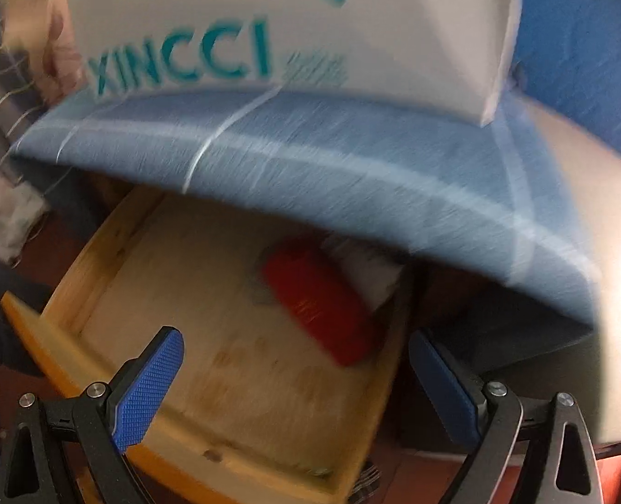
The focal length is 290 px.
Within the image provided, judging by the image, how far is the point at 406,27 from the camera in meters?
0.098

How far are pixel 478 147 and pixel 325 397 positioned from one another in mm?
245

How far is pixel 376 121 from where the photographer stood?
11.5 centimetres

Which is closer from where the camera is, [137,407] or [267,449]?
[137,407]

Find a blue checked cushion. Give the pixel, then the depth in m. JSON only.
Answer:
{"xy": [344, 180], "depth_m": 0.094}

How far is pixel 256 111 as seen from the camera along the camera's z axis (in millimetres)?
122

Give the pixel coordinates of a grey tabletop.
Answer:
(598,212)

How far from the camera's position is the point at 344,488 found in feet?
0.483

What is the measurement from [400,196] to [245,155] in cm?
6.0

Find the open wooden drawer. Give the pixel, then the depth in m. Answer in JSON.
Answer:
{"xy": [224, 457], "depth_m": 0.163}

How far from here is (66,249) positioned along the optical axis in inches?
27.00

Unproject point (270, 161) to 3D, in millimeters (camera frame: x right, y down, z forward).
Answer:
(-15, -34, 101)

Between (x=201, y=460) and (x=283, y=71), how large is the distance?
26.5cm

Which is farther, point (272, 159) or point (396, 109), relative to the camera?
point (396, 109)

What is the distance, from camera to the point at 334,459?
0.703 ft

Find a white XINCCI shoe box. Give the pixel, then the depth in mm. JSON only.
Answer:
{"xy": [298, 18], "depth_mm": 107}

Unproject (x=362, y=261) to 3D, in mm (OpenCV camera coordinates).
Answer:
(52, 9, 281)

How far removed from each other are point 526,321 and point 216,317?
0.290 meters

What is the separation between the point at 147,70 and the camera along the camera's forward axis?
14.4 centimetres

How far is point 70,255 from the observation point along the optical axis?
26.42 inches

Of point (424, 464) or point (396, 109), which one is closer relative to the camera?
point (396, 109)

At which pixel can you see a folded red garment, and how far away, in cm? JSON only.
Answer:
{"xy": [321, 304], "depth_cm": 24.5}
